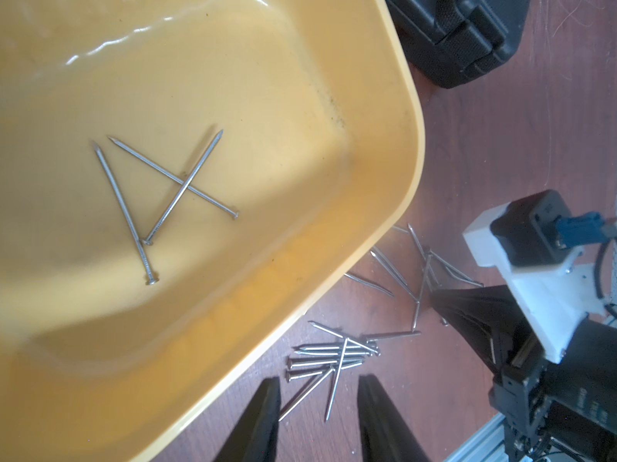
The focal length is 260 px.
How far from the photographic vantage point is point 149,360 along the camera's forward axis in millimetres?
151

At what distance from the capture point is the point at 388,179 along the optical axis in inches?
6.35

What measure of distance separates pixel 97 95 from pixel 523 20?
0.271m

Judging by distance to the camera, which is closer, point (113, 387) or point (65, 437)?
point (65, 437)

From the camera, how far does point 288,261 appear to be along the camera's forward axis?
16.3 cm

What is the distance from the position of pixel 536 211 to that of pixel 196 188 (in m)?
0.203

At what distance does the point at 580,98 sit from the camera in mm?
343

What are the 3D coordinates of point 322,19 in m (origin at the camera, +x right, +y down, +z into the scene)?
(0.009, -0.115, 0.154)

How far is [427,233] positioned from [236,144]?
0.613ft

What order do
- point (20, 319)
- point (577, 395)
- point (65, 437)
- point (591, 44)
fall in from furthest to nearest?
point (591, 44) → point (577, 395) → point (20, 319) → point (65, 437)

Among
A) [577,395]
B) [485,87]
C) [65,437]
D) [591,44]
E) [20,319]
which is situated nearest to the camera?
[65,437]

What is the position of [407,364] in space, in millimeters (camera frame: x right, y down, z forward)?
(99, 124, 250)

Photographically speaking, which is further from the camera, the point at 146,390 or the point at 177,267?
the point at 177,267

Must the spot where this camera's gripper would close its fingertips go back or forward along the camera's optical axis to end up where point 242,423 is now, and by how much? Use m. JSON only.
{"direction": "back", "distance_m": 0.024}

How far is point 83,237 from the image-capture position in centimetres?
14.2

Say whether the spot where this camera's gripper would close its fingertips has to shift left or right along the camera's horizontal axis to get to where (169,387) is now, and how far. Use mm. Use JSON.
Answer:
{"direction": "left", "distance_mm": 71}

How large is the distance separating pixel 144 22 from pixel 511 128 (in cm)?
34.8

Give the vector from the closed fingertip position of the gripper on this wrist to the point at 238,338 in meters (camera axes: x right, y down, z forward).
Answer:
(-0.039, -0.004, 0.034)

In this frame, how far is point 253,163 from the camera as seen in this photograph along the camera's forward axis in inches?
6.83

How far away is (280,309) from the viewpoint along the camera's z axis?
5.06 inches

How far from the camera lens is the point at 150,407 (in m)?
0.119

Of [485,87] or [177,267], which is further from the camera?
[485,87]

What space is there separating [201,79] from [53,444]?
178 mm

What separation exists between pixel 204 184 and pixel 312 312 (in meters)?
0.117

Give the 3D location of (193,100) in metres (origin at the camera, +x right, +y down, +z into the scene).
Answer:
(-0.067, -0.071, 0.158)

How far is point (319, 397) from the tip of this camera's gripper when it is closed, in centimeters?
14.1

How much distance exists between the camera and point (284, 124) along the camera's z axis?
0.180m
